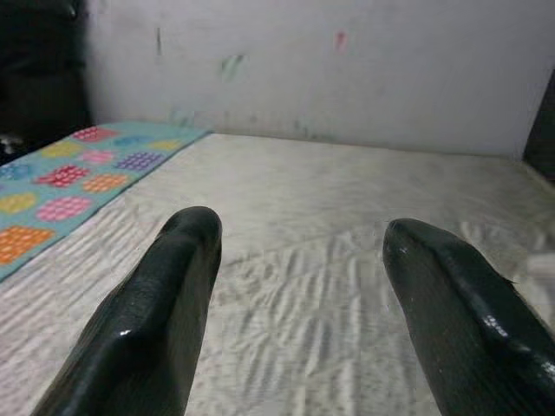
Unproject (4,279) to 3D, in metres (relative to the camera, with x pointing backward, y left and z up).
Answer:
(-0.660, 0.520, -0.136)

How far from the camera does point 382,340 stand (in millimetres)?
561

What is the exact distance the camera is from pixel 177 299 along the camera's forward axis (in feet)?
0.211

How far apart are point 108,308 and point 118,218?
2.881 feet

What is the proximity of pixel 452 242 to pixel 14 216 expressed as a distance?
1.056m

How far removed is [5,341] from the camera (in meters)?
0.533

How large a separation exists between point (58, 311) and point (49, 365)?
11.4 centimetres

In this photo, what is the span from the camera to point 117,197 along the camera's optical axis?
37.85 inches

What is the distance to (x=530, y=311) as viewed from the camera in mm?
61

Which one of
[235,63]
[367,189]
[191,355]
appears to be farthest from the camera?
[235,63]

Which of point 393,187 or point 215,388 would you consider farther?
point 393,187

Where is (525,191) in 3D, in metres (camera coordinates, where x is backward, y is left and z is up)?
(-1.019, -0.713, 0.045)

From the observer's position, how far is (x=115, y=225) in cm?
83.1

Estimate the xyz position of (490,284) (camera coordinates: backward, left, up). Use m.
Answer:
(-0.066, -0.039, -0.015)

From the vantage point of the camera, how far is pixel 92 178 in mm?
1060

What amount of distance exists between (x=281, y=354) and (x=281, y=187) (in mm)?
570

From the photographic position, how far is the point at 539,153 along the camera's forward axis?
1.118 m

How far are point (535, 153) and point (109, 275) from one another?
1285 mm

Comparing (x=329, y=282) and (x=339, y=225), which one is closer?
(x=329, y=282)

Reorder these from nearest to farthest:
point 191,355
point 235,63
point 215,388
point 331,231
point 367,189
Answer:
1. point 191,355
2. point 215,388
3. point 331,231
4. point 367,189
5. point 235,63

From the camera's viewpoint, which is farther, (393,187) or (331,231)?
(393,187)

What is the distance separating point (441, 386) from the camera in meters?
0.074

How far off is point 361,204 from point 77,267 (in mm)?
677
